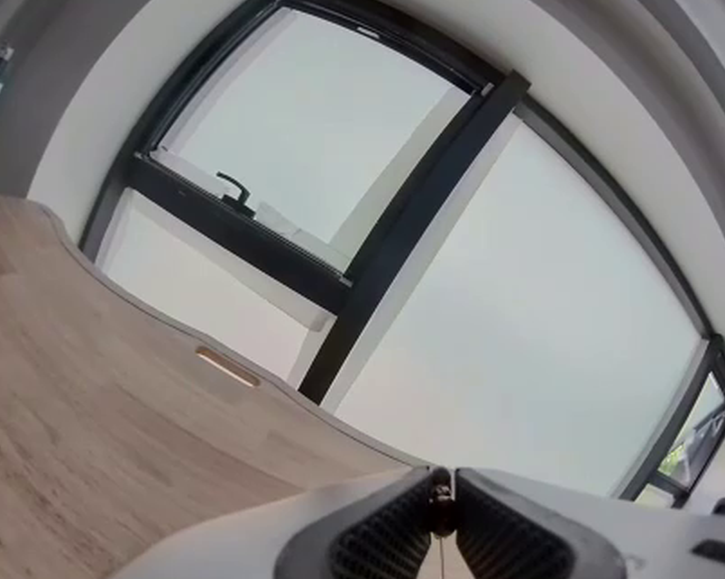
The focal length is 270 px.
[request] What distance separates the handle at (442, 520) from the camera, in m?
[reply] around 0.074 m
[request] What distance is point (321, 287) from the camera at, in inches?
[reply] around 30.3 in
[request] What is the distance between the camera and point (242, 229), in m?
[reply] around 0.792 m
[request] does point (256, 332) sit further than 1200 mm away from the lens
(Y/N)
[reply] N
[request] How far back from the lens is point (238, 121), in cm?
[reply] around 83.5 cm
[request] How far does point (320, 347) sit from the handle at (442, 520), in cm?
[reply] around 67.8 cm
